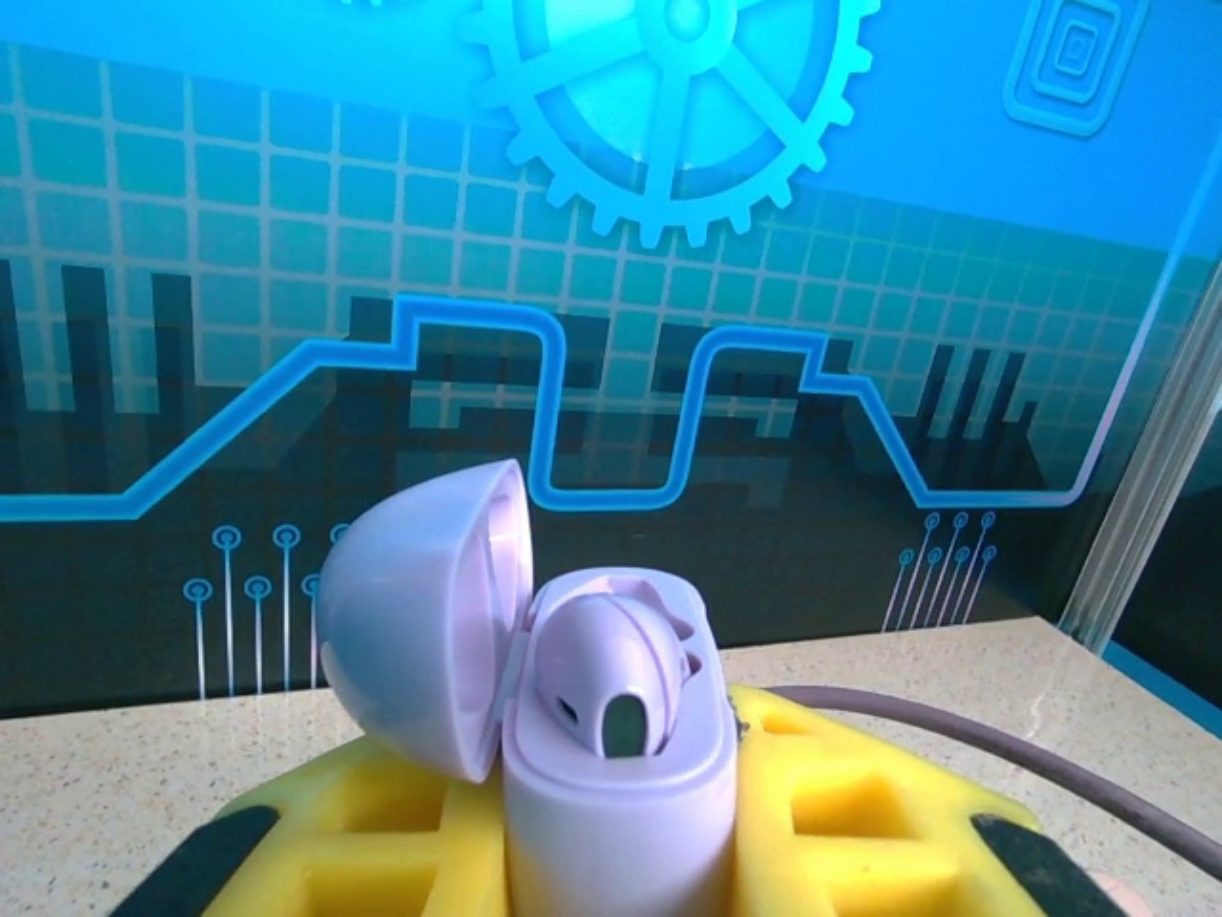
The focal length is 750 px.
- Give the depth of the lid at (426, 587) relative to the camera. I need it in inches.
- 2.4 in, roughly.
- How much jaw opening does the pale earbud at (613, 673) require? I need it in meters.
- 0.014 m or so.
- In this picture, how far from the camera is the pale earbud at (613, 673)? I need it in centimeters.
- Its depth is about 6.3 cm.
